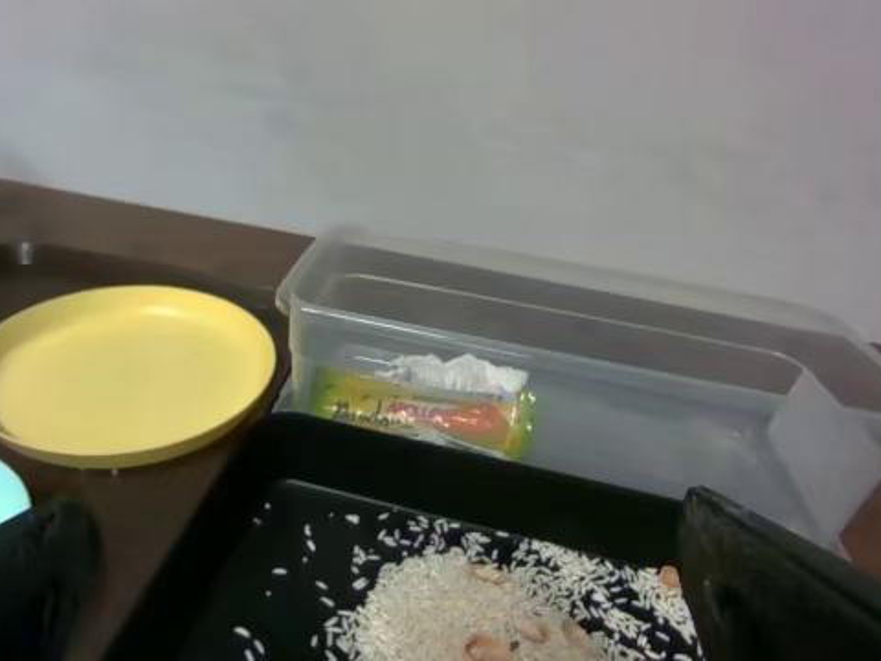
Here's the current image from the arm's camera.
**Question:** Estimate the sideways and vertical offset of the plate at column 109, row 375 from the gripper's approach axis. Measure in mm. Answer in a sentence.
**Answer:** Move the gripper 171 millimetres to the left and 117 millimetres down.

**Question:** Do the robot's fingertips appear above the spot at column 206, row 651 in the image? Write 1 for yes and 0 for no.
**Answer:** 1.

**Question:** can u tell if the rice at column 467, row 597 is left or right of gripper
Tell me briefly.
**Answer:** Confirmed: right.

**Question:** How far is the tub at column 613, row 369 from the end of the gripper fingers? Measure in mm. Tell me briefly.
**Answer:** Something like 232 millimetres.

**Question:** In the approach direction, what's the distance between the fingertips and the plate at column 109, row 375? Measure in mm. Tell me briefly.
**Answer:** Close to 265 millimetres.

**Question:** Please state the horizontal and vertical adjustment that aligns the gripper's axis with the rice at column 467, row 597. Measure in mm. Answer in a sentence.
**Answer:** The in-plane displacement from the gripper axis to the rice at column 467, row 597 amounts to 44 millimetres to the right and 155 millimetres down.

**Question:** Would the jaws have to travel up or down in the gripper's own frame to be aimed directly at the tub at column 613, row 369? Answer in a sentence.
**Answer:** To aim directly at the tub at column 613, row 369, the end effector must shift, in its own frame, down.

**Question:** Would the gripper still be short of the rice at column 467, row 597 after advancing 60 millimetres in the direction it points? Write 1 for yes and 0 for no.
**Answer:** 1

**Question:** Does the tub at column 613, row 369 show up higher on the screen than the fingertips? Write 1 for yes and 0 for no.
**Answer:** 1.

